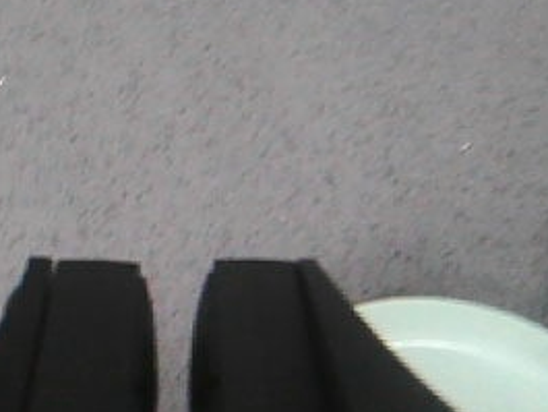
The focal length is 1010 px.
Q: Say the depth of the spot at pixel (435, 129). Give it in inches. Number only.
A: 19.5
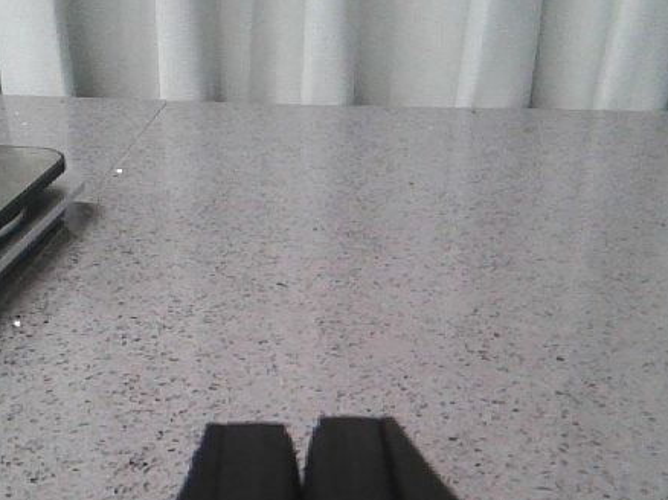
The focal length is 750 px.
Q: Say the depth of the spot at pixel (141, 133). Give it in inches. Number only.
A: 23.2
